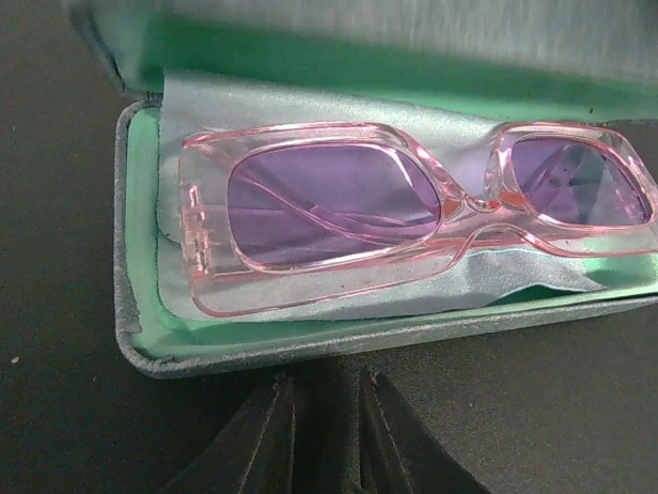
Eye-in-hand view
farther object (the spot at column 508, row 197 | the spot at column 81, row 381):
the spot at column 508, row 197
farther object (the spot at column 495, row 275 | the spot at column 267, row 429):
the spot at column 495, row 275
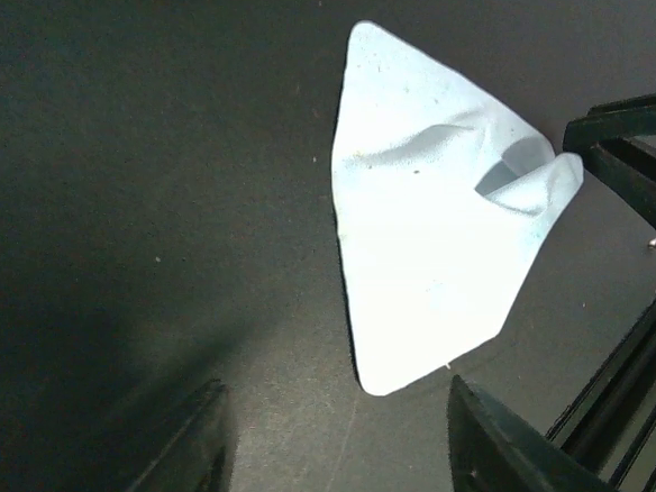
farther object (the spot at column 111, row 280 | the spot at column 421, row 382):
the spot at column 421, row 382
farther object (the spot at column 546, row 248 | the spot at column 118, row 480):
the spot at column 546, row 248
